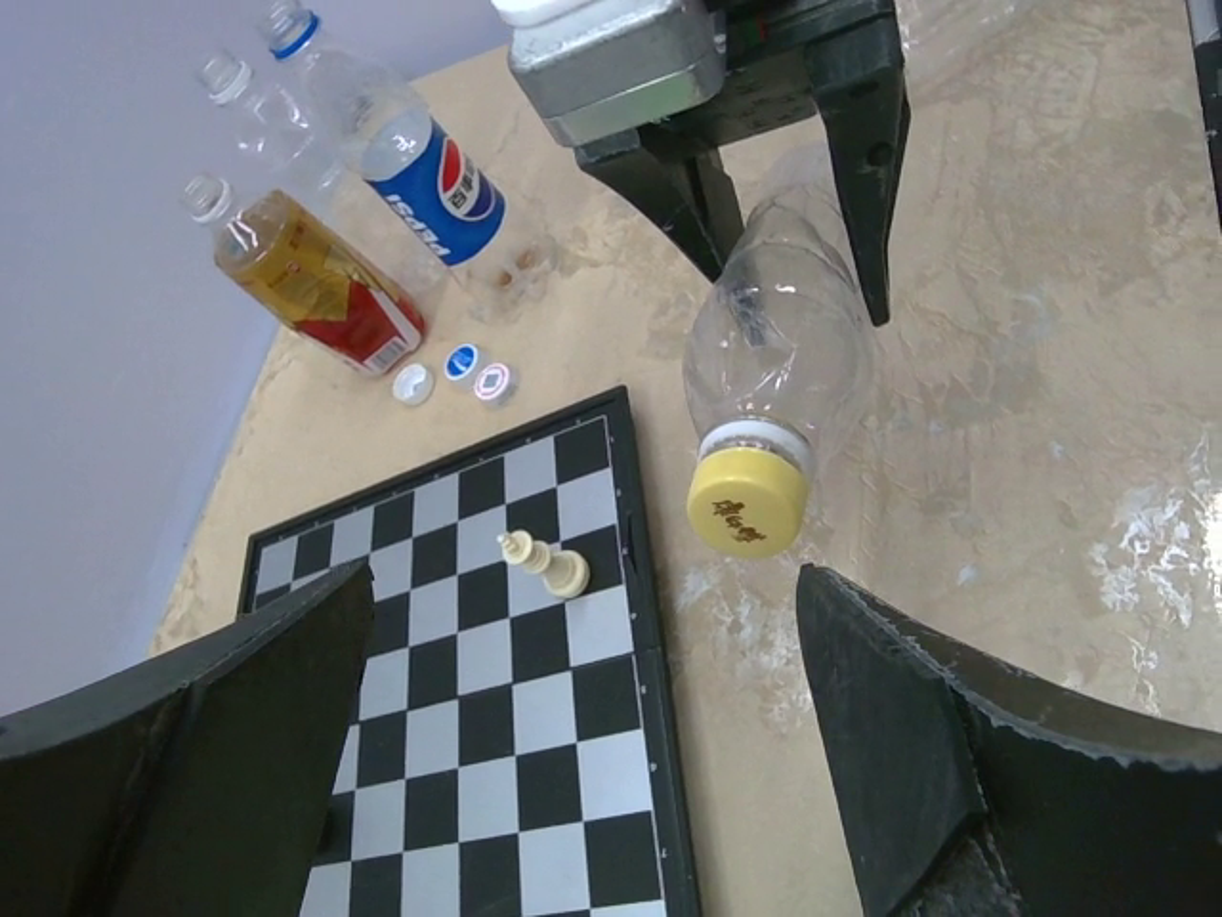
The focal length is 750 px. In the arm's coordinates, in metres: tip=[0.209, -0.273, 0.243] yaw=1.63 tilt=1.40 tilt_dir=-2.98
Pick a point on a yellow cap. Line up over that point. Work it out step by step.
Yellow cap: at (749, 495)
Spot straight below the gripper: (857, 752)
Gap right in the picture ≈ 0.023 m, after correcting for the viewing angle (in raw pixels, the point is left of the landing spot)
Gap up in the picture ≈ 0.033 m
Picture right, in the arm's axes = (cos(yaw), sin(yaw)) = (cos(1.63), sin(1.63)) = (-0.059, 0.998)
Picture up, in the arm's axes = (-sin(yaw), cos(yaw)) = (-0.998, -0.059)
Move = gap right * picture right + gap up * picture up = 0.023 * (-0.059, 0.998) + 0.033 * (-0.998, -0.059) = (-0.034, 0.021) m
Goal = tip + move = (0.209, -0.273) + (-0.034, 0.021) = (0.175, -0.252) m
Length of the move = sqrt((-0.034)^2 + 0.021^2) = 0.040 m
Lined up before moving (within 0.02 m)? 0.040 >= 0.02, so no
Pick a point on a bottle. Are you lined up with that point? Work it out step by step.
Bottle: at (277, 253)
Spot straight below the gripper: (857, 752)
Gap right in the picture ≈ -0.288 m
Gap up in the picture ≈ 0.310 m
Picture right, in the arm's axes = (cos(yaw), sin(yaw)) = (cos(1.63), sin(1.63)) = (-0.059, 0.998)
Picture up, in the arm's axes = (-sin(yaw), cos(yaw)) = (-0.998, -0.059)
Move = gap right * picture right + gap up * picture up = -0.288 * (-0.059, 0.998) + 0.310 * (-0.998, -0.059) = (-0.292, -0.306) m
Goal = tip + move = (0.209, -0.273) + (-0.292, -0.306) = (-0.083, -0.579) m
Length of the move = sqrt((-0.292)^2 + (-0.306)^2) = 0.423 m
Lined up (within 0.02 m)? 0.423 >= 0.02, so no
